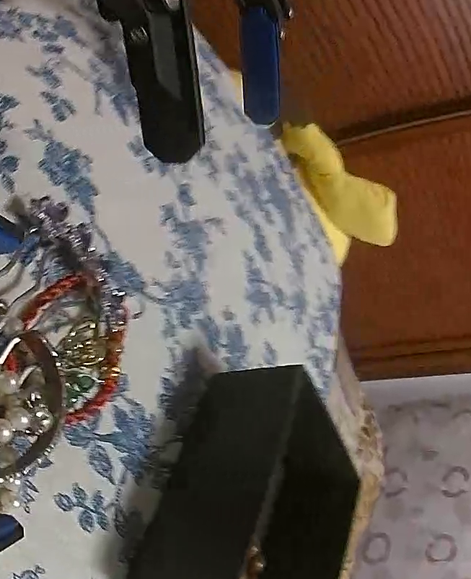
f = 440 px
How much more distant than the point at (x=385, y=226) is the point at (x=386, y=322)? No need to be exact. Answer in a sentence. The point at (x=386, y=322) sits deeper in the scene than the point at (x=385, y=226), by 574 millimetres.
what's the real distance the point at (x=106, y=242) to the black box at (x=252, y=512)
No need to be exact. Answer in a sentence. The direct distance between the point at (x=106, y=242) and the black box at (x=252, y=512) works out to 135 millimetres.
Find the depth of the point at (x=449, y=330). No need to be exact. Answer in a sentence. Measured from the camera, the point at (x=449, y=330) is 1230 millimetres away.
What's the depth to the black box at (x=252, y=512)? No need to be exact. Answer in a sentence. In this image, the depth of the black box at (x=252, y=512) is roughly 161 millimetres.
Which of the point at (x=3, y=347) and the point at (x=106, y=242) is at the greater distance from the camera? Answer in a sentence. Between the point at (x=3, y=347) and the point at (x=106, y=242), the greater distance from the camera belongs to the point at (x=106, y=242).
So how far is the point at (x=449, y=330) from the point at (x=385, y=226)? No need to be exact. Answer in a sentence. The 3D distance between the point at (x=449, y=330) and the point at (x=385, y=226) comes to 696 millimetres.
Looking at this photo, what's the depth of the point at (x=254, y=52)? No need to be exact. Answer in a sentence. The estimated depth of the point at (x=254, y=52) from the camera is 186 millimetres.
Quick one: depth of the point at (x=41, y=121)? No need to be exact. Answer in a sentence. Measured from the camera, the point at (x=41, y=121) is 182 millimetres away.
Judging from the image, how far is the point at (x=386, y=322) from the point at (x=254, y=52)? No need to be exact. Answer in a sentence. The point at (x=386, y=322) and the point at (x=254, y=52) are 1187 millimetres apart.
